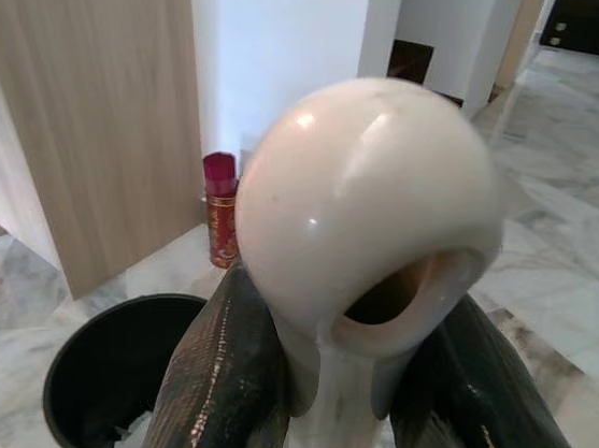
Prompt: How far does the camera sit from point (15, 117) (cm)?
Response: 81.2 cm

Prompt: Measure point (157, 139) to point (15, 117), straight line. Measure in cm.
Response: 33.8 cm

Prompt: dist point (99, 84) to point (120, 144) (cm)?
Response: 14.7 cm

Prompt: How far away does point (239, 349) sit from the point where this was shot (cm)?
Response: 6.1 cm

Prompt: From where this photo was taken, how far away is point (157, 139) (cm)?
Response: 110.3 cm

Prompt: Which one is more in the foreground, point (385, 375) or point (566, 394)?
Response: point (385, 375)

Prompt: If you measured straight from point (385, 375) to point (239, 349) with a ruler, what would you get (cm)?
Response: 2.3 cm

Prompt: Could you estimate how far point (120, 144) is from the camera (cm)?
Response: 101.4 cm

